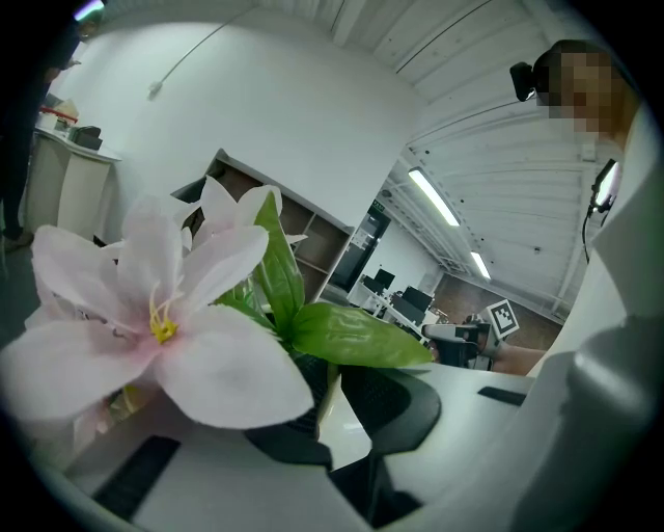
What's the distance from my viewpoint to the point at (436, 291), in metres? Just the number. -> 4.792
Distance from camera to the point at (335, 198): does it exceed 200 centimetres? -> no
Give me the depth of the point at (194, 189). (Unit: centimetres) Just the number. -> 50.4
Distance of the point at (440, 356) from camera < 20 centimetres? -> no
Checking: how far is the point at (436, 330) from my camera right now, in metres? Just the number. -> 0.259
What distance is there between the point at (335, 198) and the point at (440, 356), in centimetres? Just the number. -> 99.9
